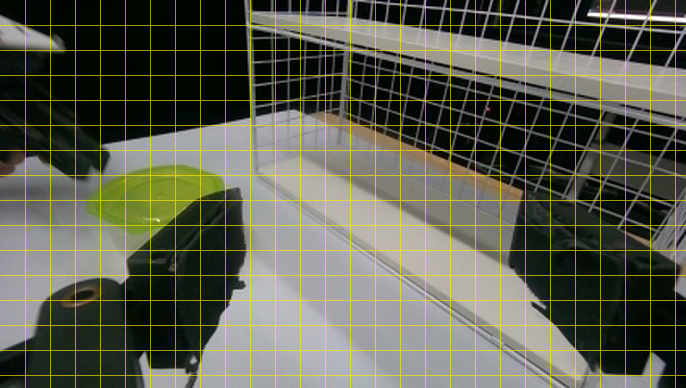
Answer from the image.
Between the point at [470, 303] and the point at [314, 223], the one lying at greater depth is the point at [314, 223].
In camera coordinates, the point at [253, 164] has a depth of 0.505 m.
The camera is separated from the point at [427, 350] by 0.263 m.
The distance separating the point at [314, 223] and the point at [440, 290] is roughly 0.155 m.
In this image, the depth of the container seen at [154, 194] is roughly 0.303 m.
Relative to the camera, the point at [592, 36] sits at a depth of 0.349 m.
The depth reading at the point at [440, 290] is 0.299 m.
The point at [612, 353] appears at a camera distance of 0.063 m.
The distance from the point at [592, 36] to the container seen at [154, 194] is 0.445 m.
